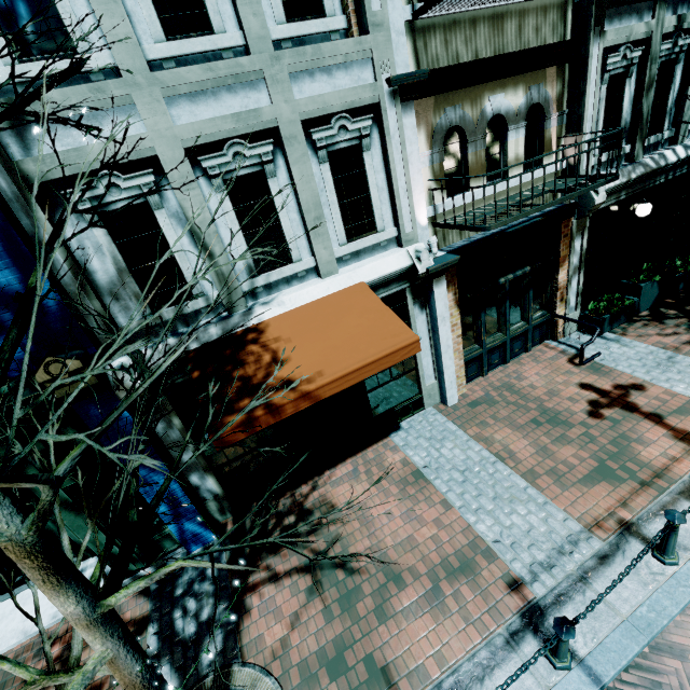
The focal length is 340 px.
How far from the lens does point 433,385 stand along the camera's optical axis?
7770 millimetres

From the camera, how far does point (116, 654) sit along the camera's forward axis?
102 inches

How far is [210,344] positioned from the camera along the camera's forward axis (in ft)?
16.6

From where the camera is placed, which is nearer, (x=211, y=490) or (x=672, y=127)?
(x=211, y=490)

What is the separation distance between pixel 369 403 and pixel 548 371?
14.4 ft

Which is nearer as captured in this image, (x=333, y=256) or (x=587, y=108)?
(x=333, y=256)

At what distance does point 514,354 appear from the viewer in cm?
874

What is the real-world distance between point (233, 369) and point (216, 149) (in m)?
2.98

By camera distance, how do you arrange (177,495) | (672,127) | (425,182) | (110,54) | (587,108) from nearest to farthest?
(110,54), (177,495), (425,182), (587,108), (672,127)

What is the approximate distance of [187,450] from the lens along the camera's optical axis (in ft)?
19.2

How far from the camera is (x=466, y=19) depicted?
18.0 ft

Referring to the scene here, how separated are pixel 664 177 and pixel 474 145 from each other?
224 inches

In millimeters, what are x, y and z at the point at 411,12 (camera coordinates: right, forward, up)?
(966, 5027, 4847)

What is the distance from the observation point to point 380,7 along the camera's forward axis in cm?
471

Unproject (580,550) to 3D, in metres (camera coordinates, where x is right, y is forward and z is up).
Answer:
(3.27, 4.79, -2.85)

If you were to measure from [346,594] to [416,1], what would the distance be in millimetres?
8762

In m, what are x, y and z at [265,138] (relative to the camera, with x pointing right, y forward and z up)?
(-1.11, 4.84, 2.90)

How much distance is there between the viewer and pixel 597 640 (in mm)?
3971

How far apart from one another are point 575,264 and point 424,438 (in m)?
5.54

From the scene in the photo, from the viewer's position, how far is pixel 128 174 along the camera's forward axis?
14.3 ft

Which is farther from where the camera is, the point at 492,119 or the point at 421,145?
the point at 492,119

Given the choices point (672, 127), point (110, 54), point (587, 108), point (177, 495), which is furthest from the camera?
point (672, 127)

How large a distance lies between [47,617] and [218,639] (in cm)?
325
